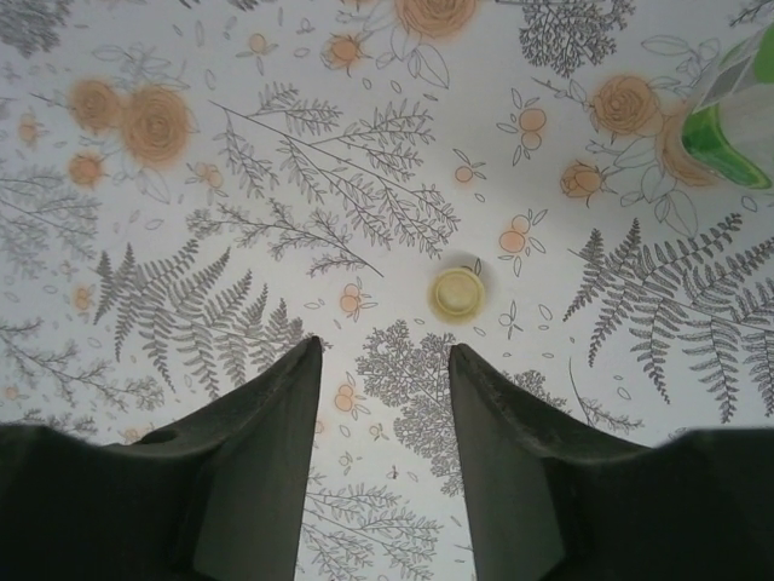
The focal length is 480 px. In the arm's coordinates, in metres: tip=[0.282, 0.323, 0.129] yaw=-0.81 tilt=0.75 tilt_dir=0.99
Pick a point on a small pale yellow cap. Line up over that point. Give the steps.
Small pale yellow cap: at (460, 293)
Spot straight below the gripper: (431, 294)
Gap right in the image: about 0.015 m
Gap up in the image: about 0.001 m
Image right, in the arm's axes = (cos(yaw), sin(yaw)) = (cos(-0.81), sin(-0.81)) = (0.689, -0.724)
Image up, in the arm's axes = (-sin(yaw), cos(yaw)) = (0.724, 0.689)
Move = gap right * image right + gap up * image up = 0.015 * (0.689, -0.724) + 0.001 * (0.724, 0.689) = (0.011, -0.010) m
Goal = tip + move = (0.282, 0.323) + (0.011, -0.010) = (0.293, 0.313) m
Length of the move = sqrt(0.011^2 + (-0.010)^2) = 0.015 m
Lined up before moving (within 0.02 m)? 0.015 < 0.02, so yes
